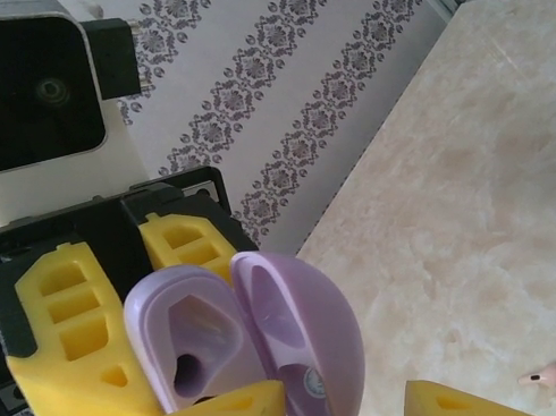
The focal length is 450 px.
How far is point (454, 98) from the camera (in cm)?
59.6
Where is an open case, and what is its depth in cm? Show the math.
Pixel: (195, 342)
Edges: (125, 308), (363, 368)
Apparent size = √((363 − 125)² + (368 − 308)²) = 245 px
Real size ≈ 5.0 cm
Distance = focal length × real size / apparent size = 450 × 5.0 / 245 = 9.2 cm
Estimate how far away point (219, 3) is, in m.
0.643
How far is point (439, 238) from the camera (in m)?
0.482
